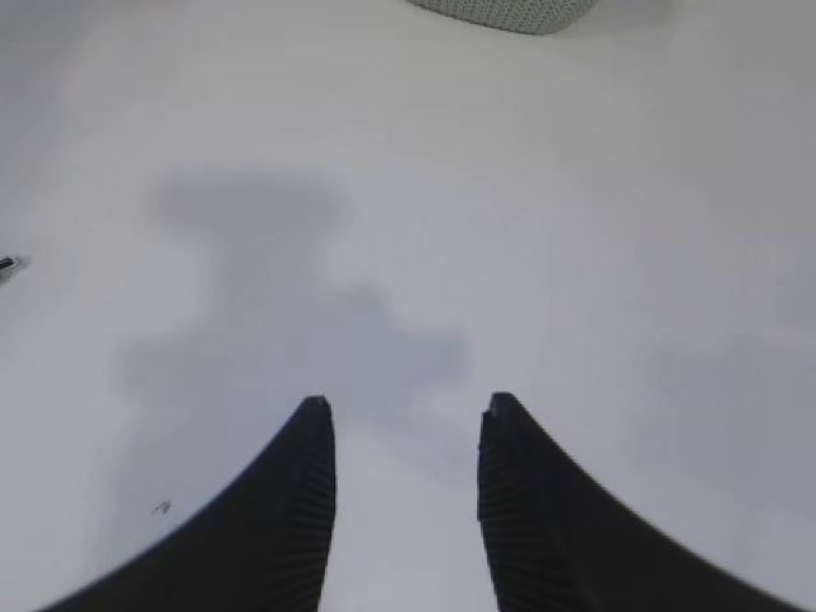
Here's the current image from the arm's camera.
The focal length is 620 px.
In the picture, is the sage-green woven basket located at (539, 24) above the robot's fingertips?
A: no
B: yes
B: yes
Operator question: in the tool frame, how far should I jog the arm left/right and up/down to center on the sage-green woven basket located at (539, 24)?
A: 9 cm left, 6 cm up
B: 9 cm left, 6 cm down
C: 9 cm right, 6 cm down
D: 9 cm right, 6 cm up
D: 9 cm right, 6 cm up
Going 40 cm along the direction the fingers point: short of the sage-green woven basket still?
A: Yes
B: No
B: No
